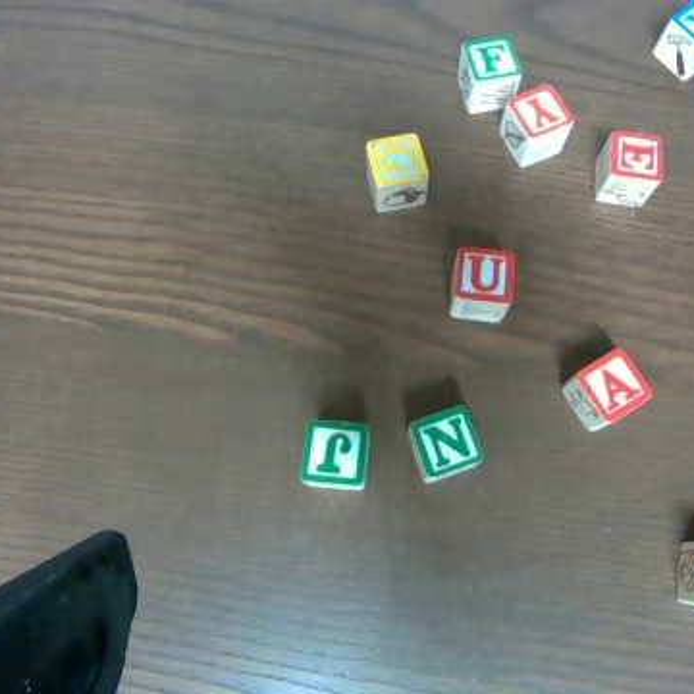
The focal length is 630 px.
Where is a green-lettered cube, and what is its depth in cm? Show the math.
Position in the image: (336, 444)
Endpoints: (302, 451), (368, 457)
Span in pixels = sqrt((368 - 302)**2 + (457 - 451)**2) = 66 px
True span ~ 3.1 cm
Depth = focal length * true span / span in pixels = 630 * 3.1 / 66 = 29.6 cm
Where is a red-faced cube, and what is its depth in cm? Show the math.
Position in the image: (606, 392)
Endpoints: (574, 412), (637, 370)
Span in pixels = sqrt((637 - 574)**2 + (412 - 370)**2) = 76 px
True span ~ 3.9 cm
Depth = focal length * true span / span in pixels = 630 * 3.9 / 76 = 32.3 cm
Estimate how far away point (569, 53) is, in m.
0.415
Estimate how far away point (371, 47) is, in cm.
40.9
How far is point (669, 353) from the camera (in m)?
0.356
